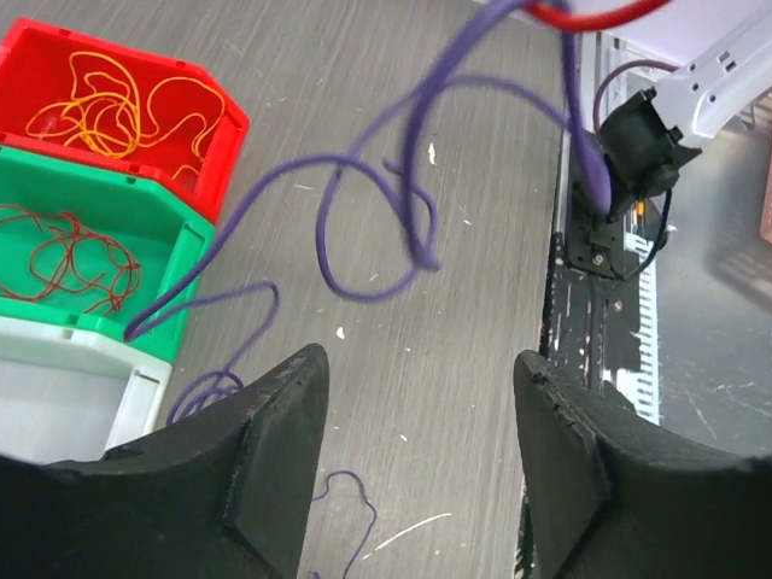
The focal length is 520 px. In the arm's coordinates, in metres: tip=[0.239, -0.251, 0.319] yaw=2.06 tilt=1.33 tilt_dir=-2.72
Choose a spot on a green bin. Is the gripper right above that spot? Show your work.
Green bin: pixel (60, 193)
Spot straight below the gripper: (323, 476)
Gap right in the picture ≈ -0.219 m
Gap up in the picture ≈ 0.190 m
Picture right, in the arm's axes = (cos(yaw), sin(yaw)) = (cos(2.06), sin(2.06)) = (-0.470, 0.883)
Picture up, in the arm's axes = (-sin(yaw), cos(yaw)) = (-0.883, -0.470)
Move = gap right × picture right + gap up × picture up = -0.219 × (-0.470, 0.883) + 0.190 × (-0.883, -0.470) = (-0.065, -0.283) m
Goal = tip + move = (0.239, -0.251) + (-0.065, -0.283) = (0.174, -0.534) m
Distance to move = √((-0.065)² + (-0.283)²) = 0.290 m
Lined up (within 0.02 m)? 0.290 ≥ 0.02, so no
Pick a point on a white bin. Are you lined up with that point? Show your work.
White bin: pixel (24, 386)
Spot straight below the gripper: (323, 476)
Gap right in the picture ≈ -0.222 m
Gap up in the picture ≈ 0.054 m
Picture right, in the arm's axes = (cos(yaw), sin(yaw)) = (cos(2.06), sin(2.06)) = (-0.470, 0.883)
Picture up, in the arm's axes = (-sin(yaw), cos(yaw)) = (-0.883, -0.470)
Move = gap right × picture right + gap up × picture up = -0.222 × (-0.470, 0.883) + 0.054 × (-0.883, -0.470) = (0.057, -0.221) m
Goal = tip + move = (0.239, -0.251) + (0.057, -0.221) = (0.296, -0.472) m
Distance to move = √(0.057² + (-0.221)²) = 0.228 m
Lined up (within 0.02 m)? 0.228 ≥ 0.02, so no
